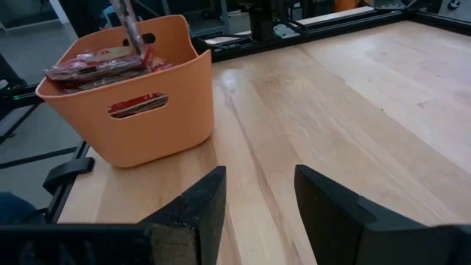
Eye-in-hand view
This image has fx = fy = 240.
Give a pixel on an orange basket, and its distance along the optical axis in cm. <132, 110>, 26 centimetres
